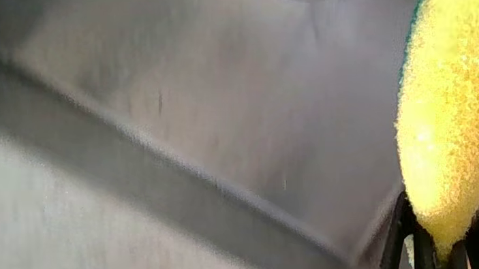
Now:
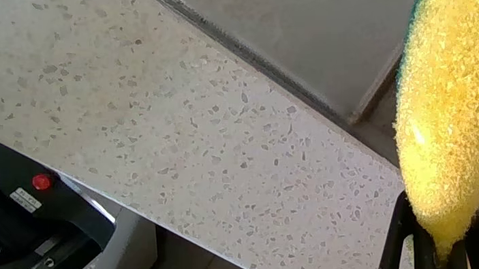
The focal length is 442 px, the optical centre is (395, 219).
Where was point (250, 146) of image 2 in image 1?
out of view
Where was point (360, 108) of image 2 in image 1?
[368, 244]
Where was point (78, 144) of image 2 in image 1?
out of view
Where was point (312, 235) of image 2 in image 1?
out of view
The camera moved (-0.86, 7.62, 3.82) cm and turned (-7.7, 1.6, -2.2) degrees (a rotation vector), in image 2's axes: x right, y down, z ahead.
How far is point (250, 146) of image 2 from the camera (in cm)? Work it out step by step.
Same point in image 1: out of view, so can't triangulate
Depth ≈ 25.1 cm
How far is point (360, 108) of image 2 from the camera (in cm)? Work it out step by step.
Same point in image 1: (368, 244)
Lens distortion: small
Corrected for the turn = (368, 244) rotated by (7.7, -1.6, 2.2) degrees = (356, 183)
Disparity in y = 183 - 108 = 75 px
Pixels from centre = 183 - 219 = -36 px
Depth = (focal length × move down - pixels from centre × move ahead) / disparity = (442 × 7.62 - (-36) × 3.82) / 75 = (3368.04 - (-137.52)) / 75 = 3505.56 / 75 = 46.7 cm
